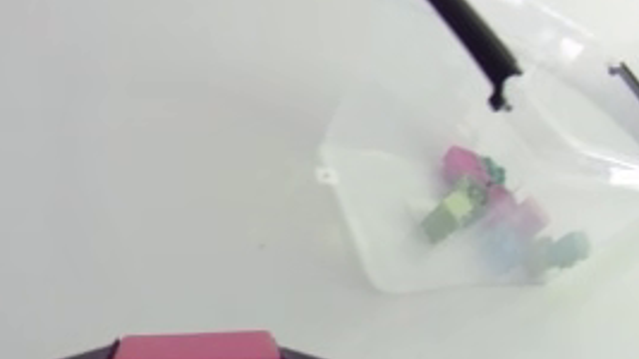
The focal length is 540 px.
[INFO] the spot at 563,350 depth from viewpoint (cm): 43.5
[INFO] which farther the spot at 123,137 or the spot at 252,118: spot at 252,118
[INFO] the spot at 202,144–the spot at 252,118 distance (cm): 6.1
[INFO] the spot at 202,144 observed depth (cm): 37.6
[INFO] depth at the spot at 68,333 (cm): 24.2
